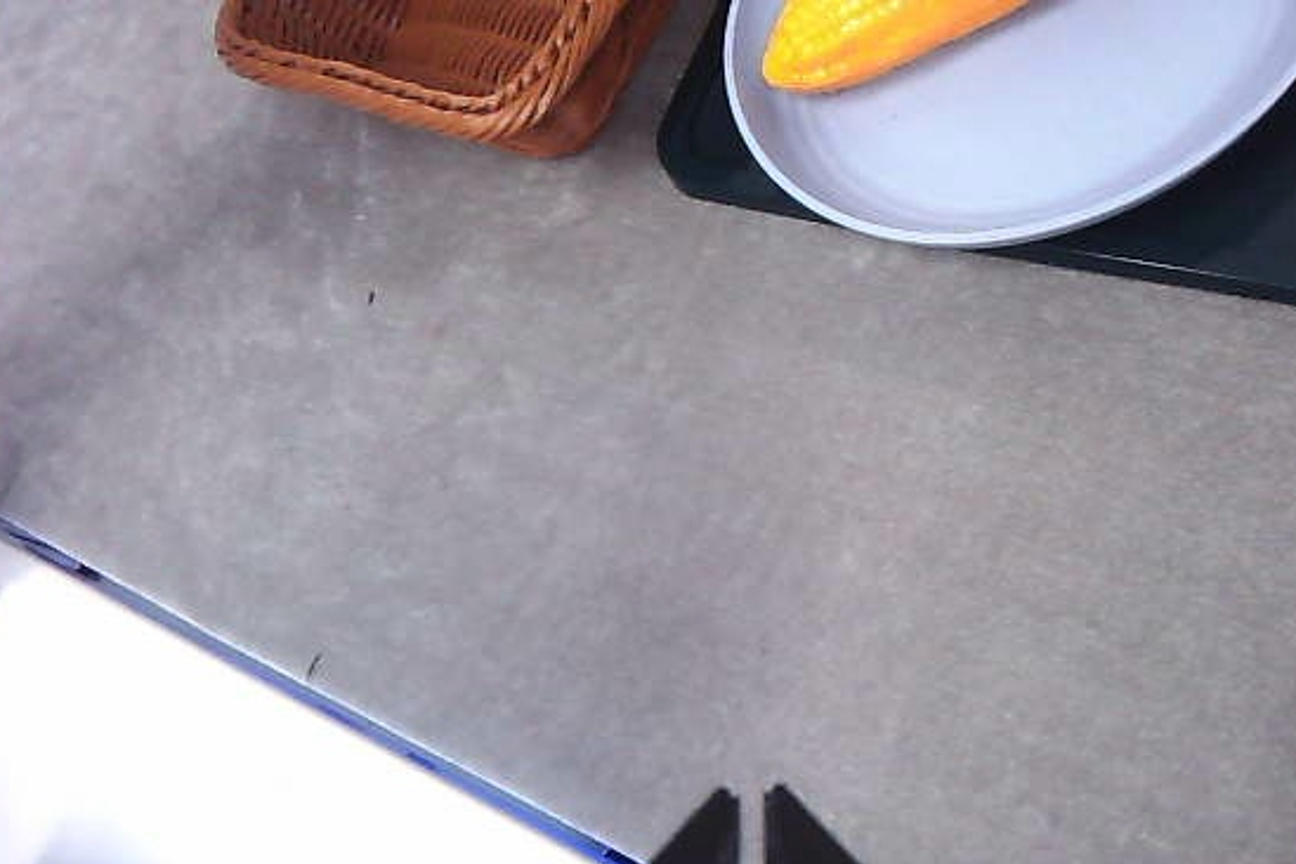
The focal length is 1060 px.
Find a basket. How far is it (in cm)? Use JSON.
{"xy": [525, 76], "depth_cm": 36.7}
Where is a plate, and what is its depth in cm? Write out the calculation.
Pixel: (1044, 123)
Edges: (737, 123), (1252, 123)
Apparent size = 1252 - 737 = 515 px
Actual size ≈ 16.4 cm
Depth = focal length · actual size / apparent size = 1060 · 16.4 / 515 = 33.8 cm
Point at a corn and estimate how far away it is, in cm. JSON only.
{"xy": [829, 46], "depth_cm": 35.8}
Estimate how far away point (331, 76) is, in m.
0.398
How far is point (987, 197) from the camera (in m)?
0.349
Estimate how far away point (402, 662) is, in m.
0.383
